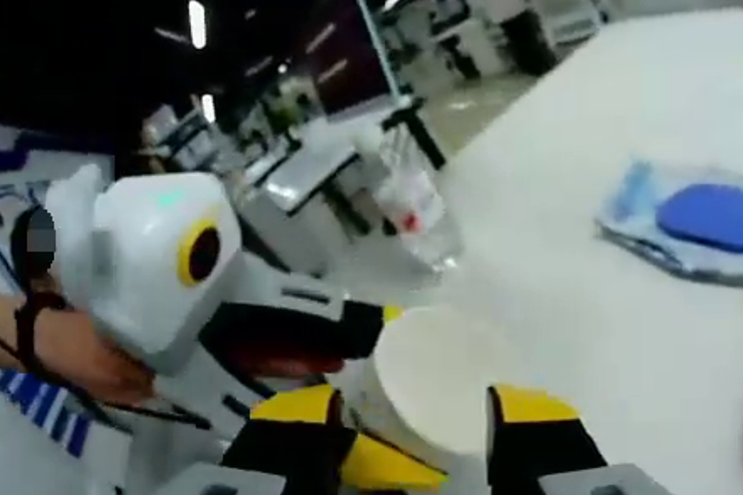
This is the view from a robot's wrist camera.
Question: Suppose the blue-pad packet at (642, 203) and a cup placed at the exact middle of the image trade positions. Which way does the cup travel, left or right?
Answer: right

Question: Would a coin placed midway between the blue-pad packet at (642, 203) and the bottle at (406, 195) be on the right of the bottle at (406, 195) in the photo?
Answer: yes

